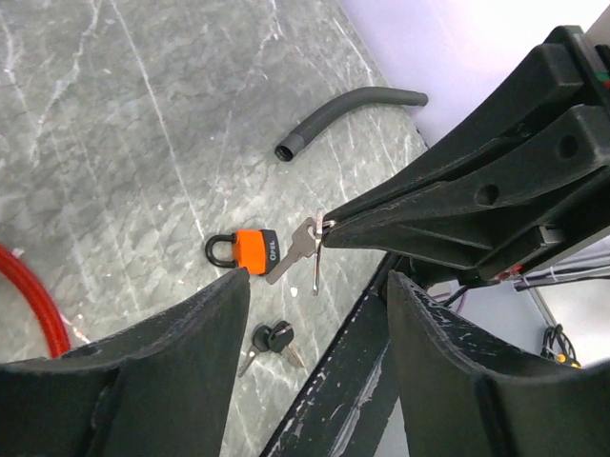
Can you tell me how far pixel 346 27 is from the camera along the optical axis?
66.4 cm

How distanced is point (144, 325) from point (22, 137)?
0.298 metres

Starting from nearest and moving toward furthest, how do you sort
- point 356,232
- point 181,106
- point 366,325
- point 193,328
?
point 193,328 < point 356,232 < point 181,106 < point 366,325

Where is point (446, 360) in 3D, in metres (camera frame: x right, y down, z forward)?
(0.025, 0.023, 0.070)

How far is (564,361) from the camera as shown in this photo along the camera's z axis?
0.830 meters

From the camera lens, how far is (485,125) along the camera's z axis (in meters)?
0.160

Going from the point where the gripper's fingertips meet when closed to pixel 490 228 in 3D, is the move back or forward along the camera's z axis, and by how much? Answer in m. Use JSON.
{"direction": "forward", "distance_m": 0.038}

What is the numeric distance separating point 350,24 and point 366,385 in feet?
1.834

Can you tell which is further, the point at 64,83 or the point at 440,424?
the point at 64,83

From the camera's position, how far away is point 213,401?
0.350ft

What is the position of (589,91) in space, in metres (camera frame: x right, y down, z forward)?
(0.098, -0.047, 0.134)

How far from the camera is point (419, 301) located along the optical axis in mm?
106

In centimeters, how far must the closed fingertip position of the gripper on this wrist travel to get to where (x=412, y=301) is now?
5.0

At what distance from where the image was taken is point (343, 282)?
1.633 ft

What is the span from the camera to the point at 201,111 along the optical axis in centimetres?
43.3

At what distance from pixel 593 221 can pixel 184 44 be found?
16.61 inches

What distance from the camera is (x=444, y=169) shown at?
169mm

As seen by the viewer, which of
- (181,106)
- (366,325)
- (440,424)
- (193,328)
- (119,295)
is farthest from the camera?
(366,325)

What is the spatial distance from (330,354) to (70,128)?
330 millimetres

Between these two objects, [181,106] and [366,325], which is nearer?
[181,106]

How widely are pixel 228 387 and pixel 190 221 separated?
285 mm

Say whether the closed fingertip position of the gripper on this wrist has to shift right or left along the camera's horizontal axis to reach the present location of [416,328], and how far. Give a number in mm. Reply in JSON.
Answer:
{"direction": "right", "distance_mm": 21}

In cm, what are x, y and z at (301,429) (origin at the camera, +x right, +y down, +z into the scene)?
(-0.3, 19.8, 40.3)

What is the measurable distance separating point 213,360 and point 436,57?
0.711 m

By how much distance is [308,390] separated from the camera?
0.421 meters

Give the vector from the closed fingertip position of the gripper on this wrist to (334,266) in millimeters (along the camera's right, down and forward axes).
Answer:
(32, 27, 346)

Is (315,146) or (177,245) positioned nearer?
(177,245)
